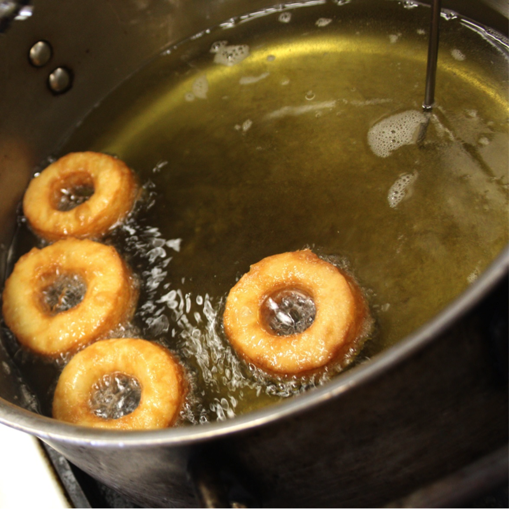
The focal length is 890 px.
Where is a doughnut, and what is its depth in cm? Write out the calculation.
Pixel: (303, 343)
Edge pixels: (224, 313), (368, 317)
Size in pixels = √((368 - 224)² + (317 - 313)²) = 144 px
Physical size ≈ 8.5 cm
Distance = focal length · physical size / size in pixels = 890 · 8.5 / 144 = 52.5 cm
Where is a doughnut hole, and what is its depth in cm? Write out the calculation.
Pixel: (287, 312)
Edge pixels: (261, 317), (314, 306)
Size in pixels = √((314 - 261)² + (317 - 306)²) = 54 px
Physical size ≈ 3.4 cm
Distance = focal length · physical size / size in pixels = 890 · 3.4 / 54 = 56.0 cm
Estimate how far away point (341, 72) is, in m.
0.650
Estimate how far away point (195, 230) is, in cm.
60.4
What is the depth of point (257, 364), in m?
0.523
